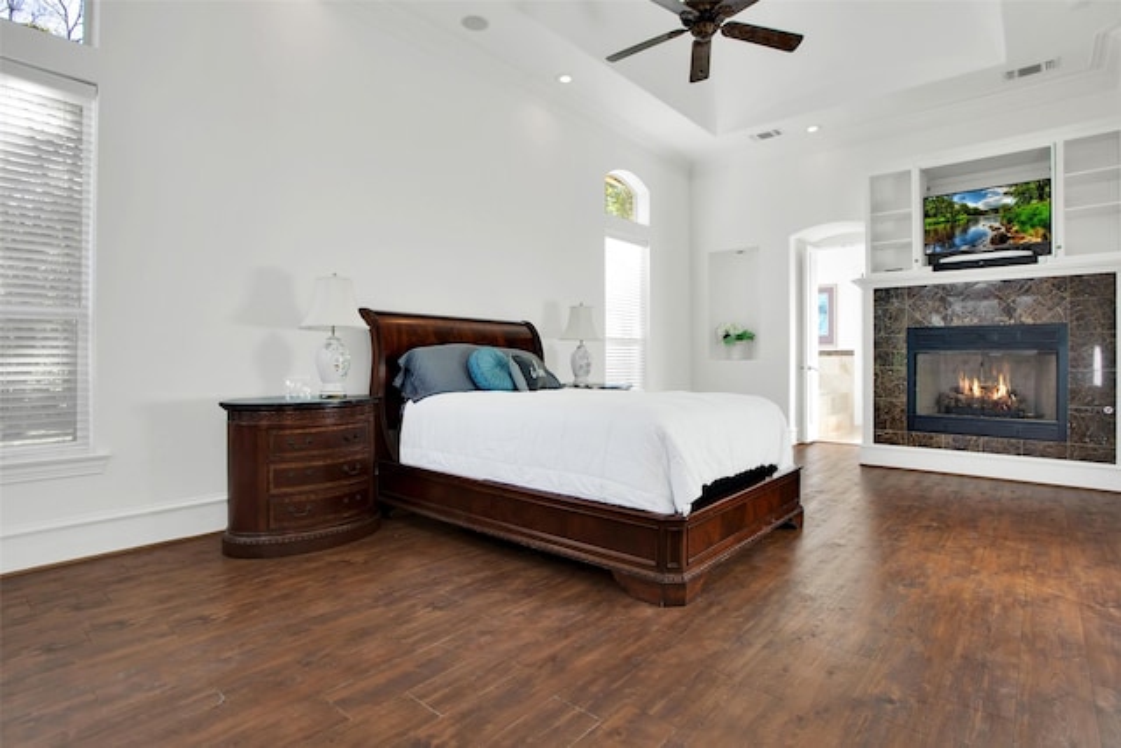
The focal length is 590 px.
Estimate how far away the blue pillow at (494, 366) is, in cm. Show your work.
Edges: (466, 368), (510, 368)
True size ≈ 28.7 cm
Size in pixels = 510 - 466 = 44 px
Depth = focal length × true size / size in pixels = 590 × 28.7 / 44 = 384.8 cm
